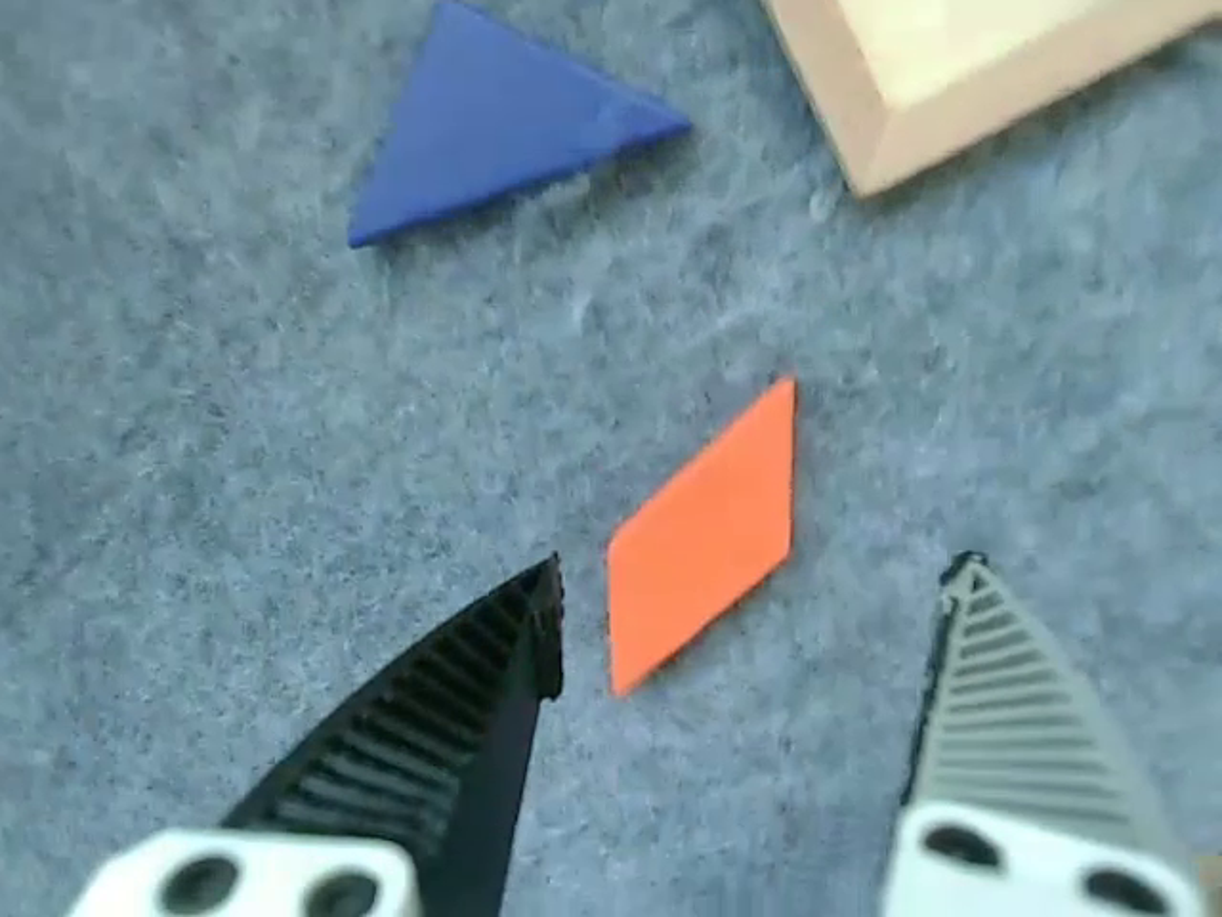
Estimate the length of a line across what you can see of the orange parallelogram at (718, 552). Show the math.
Actual span ≈ 2.6 cm
Opposite edges: (660, 489), (751, 587)
Span in the image = √((751 - 660)² + (587 - 489)²) = 134 px
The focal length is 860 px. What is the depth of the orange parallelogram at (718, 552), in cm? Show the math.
Depth = focal length × actual span / span in the image = 860 × 2.6 / 134 = 16.7 cm
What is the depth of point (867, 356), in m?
0.159
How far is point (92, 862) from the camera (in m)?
0.228
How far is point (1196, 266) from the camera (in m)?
0.146
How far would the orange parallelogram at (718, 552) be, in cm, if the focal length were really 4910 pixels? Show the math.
Depth = focal length × actual span / span in the image = 4910 × 2.6 / 134 = 95.3 cm
